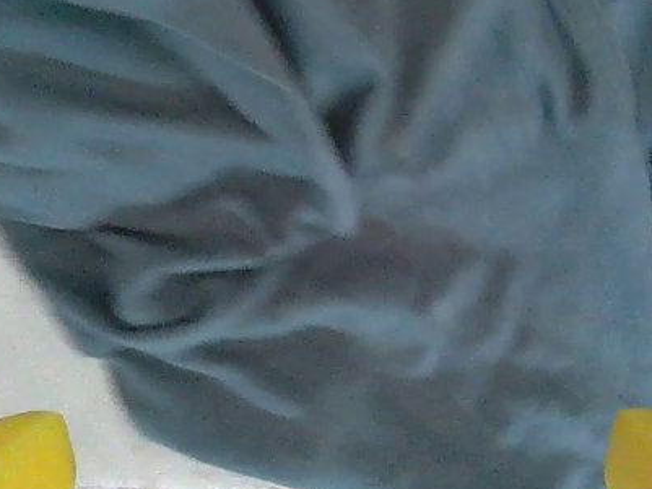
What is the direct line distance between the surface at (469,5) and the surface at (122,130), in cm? 11.8 cm
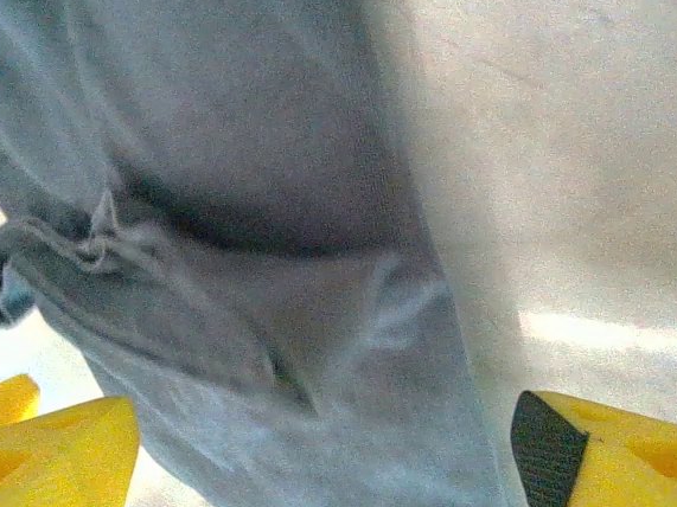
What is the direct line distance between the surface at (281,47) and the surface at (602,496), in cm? 11.1 cm
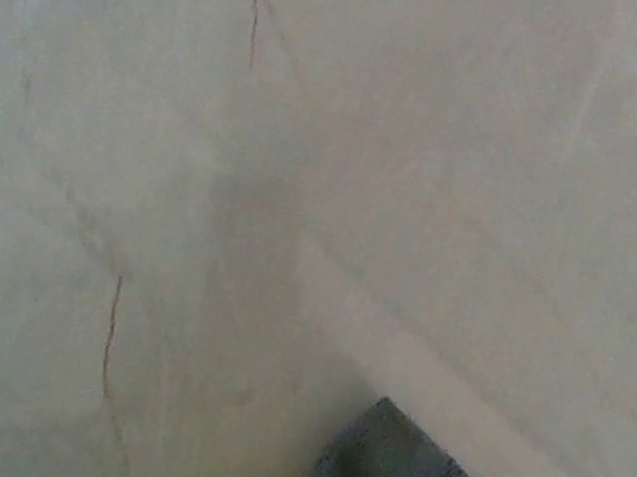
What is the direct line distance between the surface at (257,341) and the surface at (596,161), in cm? 5.7 cm
